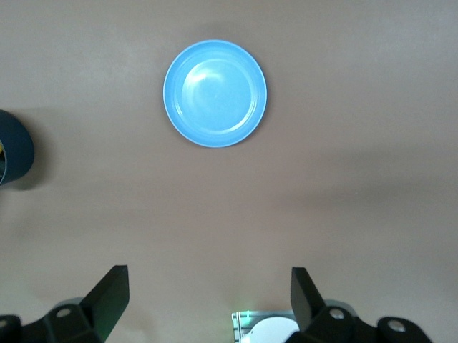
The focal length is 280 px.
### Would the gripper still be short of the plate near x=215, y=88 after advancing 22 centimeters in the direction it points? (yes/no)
Yes.

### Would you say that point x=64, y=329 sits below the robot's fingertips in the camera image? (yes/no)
Yes.

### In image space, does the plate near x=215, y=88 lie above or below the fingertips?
Above.

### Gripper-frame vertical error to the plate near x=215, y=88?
Up 17.9 centimeters.

